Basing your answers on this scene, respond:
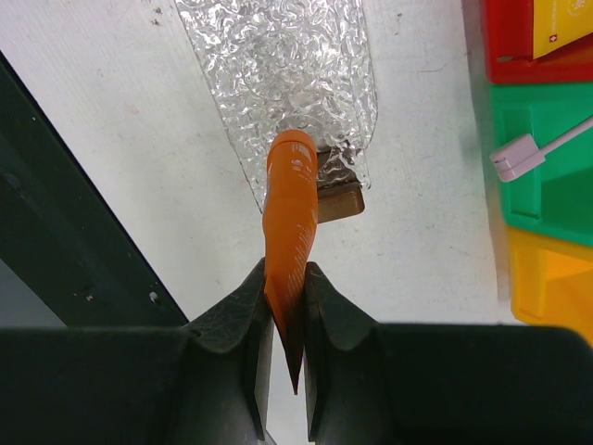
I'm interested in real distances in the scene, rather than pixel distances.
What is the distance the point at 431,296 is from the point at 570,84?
241 mm

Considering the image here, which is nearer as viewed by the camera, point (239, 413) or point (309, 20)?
point (239, 413)

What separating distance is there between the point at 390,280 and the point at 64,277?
337mm

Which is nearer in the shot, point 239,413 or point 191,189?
point 239,413

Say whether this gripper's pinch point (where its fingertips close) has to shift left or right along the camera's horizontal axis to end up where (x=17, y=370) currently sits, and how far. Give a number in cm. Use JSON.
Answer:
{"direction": "left", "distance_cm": 2.1}

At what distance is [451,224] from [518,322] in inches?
6.78

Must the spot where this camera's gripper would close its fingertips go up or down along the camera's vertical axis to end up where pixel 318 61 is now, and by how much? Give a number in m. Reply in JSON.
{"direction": "up", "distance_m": 0.103}

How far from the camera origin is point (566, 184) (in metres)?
0.295

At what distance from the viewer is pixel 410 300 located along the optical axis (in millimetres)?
392

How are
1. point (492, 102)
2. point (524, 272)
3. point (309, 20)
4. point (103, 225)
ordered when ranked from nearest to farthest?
point (309, 20) → point (492, 102) → point (524, 272) → point (103, 225)

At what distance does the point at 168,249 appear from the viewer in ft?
1.165

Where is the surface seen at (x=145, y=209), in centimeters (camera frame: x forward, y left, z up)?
(33.0, 13.5, 1.0)

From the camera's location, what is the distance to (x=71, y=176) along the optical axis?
1.022 ft

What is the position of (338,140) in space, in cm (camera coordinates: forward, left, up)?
(21.5, -2.6, 4.7)

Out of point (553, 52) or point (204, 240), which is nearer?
point (553, 52)

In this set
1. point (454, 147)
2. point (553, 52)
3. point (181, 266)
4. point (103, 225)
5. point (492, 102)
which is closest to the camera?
point (553, 52)

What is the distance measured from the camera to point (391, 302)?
39.3 centimetres

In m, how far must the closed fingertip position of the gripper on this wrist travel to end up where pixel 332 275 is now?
0.229

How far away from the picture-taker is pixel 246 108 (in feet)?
0.664

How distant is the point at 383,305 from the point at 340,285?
0.187ft

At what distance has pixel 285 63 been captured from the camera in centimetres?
19.1

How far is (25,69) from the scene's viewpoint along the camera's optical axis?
0.263 meters

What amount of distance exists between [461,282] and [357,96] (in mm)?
227

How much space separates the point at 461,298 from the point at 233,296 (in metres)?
0.355

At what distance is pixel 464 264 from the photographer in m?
0.363

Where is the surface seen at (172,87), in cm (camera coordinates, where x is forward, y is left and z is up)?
(27.0, 9.0, 9.9)

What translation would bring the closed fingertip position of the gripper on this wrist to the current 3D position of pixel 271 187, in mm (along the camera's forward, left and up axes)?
(6, 7, 33)
